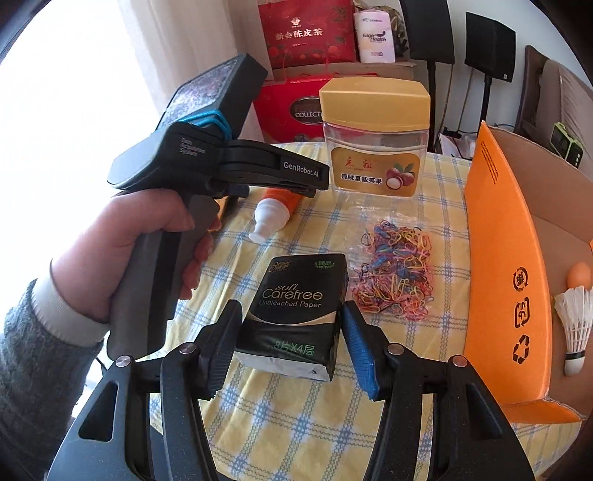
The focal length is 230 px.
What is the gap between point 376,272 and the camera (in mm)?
166

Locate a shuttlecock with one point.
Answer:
[575,326]

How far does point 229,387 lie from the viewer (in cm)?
14.5

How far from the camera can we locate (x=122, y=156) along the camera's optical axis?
10.1 centimetres

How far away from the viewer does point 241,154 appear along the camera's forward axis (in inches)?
4.54

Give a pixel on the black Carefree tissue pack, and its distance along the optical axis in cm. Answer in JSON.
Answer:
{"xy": [297, 315], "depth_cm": 11.4}

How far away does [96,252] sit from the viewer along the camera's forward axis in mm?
82

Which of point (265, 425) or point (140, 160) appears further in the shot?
point (265, 425)

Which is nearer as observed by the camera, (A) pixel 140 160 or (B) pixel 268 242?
(A) pixel 140 160

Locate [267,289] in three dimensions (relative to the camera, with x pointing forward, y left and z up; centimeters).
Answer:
(13.4, 1.4, -2.6)

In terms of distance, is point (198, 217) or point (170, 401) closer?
point (170, 401)

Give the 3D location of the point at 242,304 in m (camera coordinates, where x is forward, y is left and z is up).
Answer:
(0.188, 0.040, -0.050)

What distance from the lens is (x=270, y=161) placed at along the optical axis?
0.421ft

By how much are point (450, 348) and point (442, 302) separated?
0.039m

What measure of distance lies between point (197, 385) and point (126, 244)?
0.252 feet

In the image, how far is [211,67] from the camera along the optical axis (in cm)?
32.8

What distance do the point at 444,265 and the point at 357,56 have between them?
0.574 metres

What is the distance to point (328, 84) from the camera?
0.154m

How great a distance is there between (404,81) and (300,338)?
0.212 m
